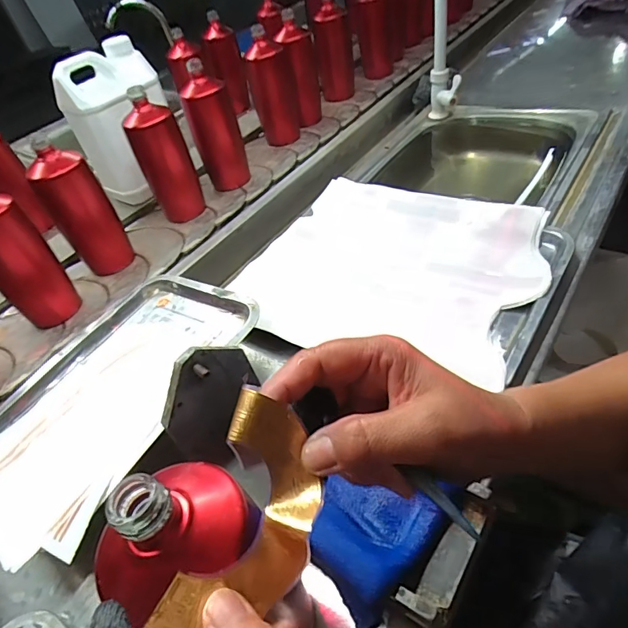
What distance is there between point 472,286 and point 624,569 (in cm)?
30.3

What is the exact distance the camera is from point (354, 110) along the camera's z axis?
3.331ft

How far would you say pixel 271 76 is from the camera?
2.930ft

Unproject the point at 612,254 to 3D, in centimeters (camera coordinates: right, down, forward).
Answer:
(73.0, -14.5, 109.5)

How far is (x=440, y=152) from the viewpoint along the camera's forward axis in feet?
3.35

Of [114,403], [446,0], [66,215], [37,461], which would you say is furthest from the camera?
[446,0]

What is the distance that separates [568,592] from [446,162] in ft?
2.39

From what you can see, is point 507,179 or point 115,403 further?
point 507,179

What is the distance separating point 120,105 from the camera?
0.69m

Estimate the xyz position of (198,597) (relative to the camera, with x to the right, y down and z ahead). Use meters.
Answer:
(-0.046, 0.114, 0.180)

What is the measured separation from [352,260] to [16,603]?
51.0cm

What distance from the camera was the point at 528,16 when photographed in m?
1.31

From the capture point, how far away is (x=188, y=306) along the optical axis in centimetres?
55.8

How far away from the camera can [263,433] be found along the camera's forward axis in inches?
7.71

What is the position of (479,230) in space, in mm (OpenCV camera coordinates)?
(220, -110, 595)

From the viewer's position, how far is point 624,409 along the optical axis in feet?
0.88

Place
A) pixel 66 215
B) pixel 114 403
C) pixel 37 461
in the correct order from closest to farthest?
pixel 37 461
pixel 114 403
pixel 66 215

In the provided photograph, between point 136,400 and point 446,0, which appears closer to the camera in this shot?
point 136,400

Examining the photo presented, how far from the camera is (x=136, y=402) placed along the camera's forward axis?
1.566ft

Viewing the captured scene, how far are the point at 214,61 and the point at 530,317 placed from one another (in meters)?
1.03

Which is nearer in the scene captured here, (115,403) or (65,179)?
(115,403)

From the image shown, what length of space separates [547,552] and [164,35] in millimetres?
1553

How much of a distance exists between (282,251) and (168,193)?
0.26m
